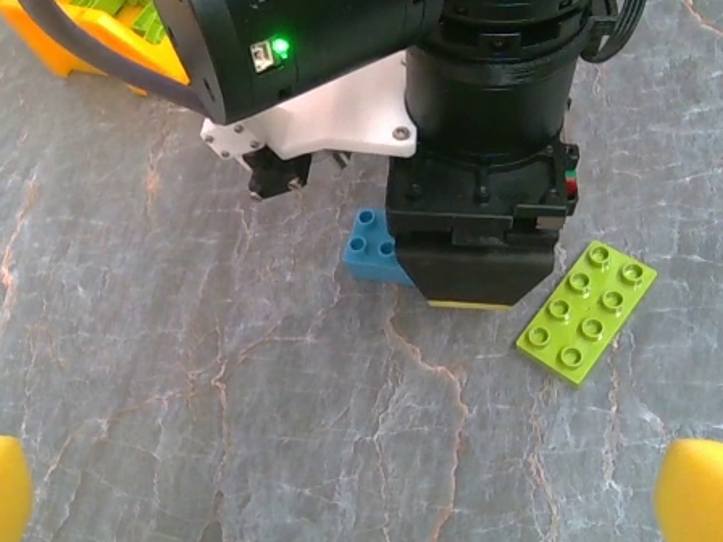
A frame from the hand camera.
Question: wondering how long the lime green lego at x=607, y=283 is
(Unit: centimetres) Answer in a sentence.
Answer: The estimated length of the lime green lego at x=607, y=283 is 6.3 cm.

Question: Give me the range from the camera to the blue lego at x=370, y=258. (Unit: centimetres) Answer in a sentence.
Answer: The distance between the lens and the blue lego at x=370, y=258 is 31.0 cm.

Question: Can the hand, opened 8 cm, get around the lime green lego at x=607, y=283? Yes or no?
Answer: Yes

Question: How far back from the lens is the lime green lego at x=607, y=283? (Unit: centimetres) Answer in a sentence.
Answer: From where the picture was taken, the lime green lego at x=607, y=283 is about 28.3 cm away.

